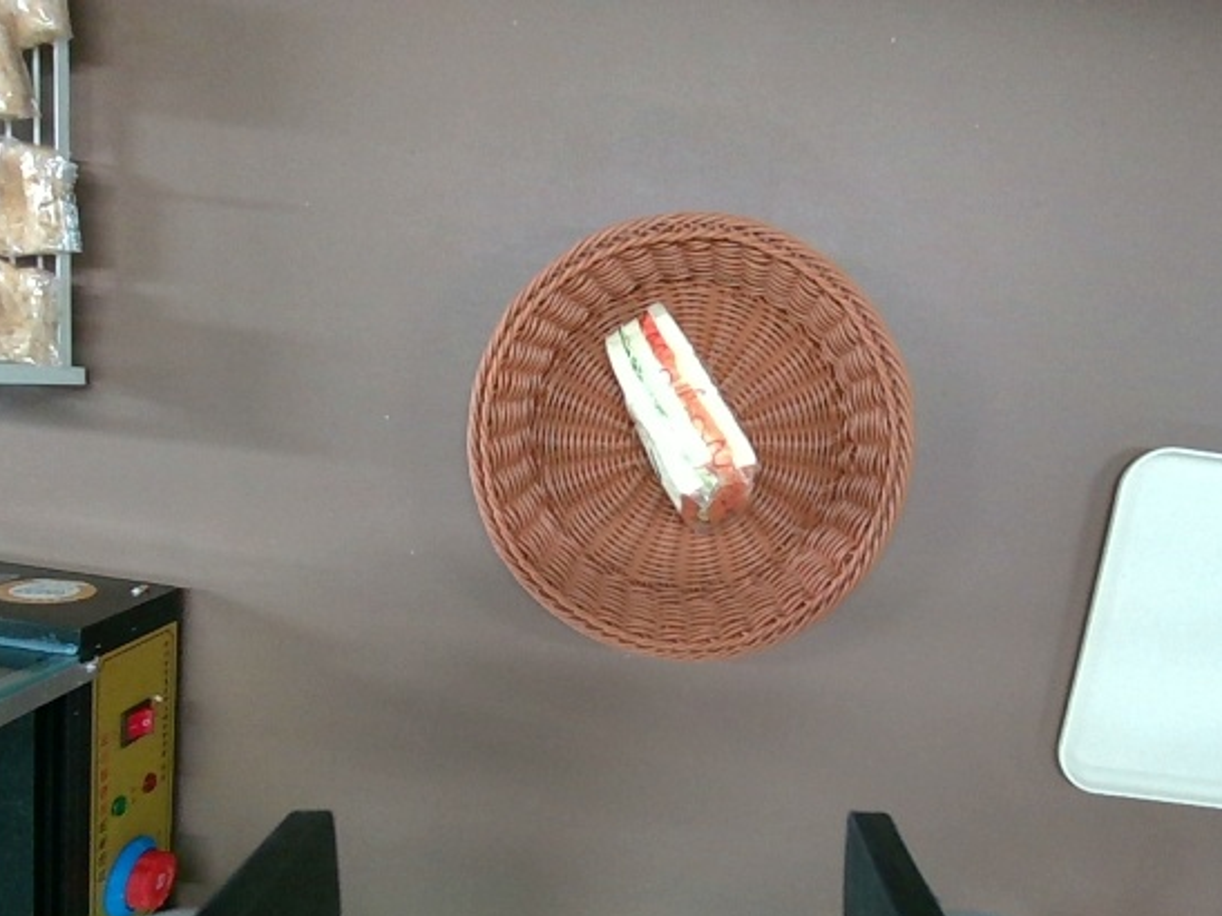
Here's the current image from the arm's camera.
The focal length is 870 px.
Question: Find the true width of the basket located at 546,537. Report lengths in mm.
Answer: 294

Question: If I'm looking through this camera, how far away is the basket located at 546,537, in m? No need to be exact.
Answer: 0.62

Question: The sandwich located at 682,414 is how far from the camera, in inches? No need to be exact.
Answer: 20

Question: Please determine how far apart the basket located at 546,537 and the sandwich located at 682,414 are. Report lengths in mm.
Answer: 153

